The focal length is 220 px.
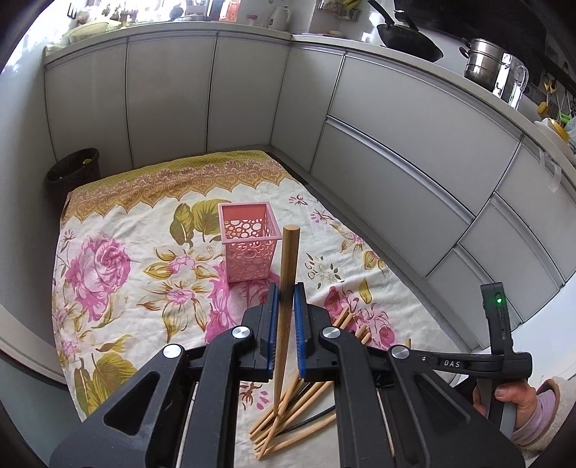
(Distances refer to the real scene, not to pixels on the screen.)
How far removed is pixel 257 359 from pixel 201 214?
0.41 meters

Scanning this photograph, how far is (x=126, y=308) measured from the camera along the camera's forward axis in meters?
0.26

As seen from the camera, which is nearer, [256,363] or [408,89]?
[256,363]

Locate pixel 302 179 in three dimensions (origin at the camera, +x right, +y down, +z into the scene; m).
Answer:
(0.080, -0.312, 1.216)

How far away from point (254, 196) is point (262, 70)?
0.86 m

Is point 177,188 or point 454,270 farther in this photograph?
point 454,270

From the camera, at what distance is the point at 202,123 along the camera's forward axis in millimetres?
952

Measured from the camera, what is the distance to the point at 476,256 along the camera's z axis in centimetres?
54.1

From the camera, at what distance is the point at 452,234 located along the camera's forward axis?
1.986 ft

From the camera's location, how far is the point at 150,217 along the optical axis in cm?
38.7

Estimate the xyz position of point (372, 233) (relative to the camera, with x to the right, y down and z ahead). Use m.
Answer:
(0.369, -0.011, 0.927)

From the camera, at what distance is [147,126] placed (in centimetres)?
77.8

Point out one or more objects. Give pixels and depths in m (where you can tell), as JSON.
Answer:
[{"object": "floral cloth", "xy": [118, 273], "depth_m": 0.288}, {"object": "wooden chopstick", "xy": [289, 259]}, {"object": "dark bin", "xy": [73, 169]}, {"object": "pink perforated square holder", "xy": [248, 244], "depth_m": 0.278}]

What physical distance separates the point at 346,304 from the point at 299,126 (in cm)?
97.5

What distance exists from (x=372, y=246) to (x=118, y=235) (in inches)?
36.85

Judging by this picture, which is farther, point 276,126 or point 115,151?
point 276,126

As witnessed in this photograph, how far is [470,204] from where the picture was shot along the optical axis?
52.2cm

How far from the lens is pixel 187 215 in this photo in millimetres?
418
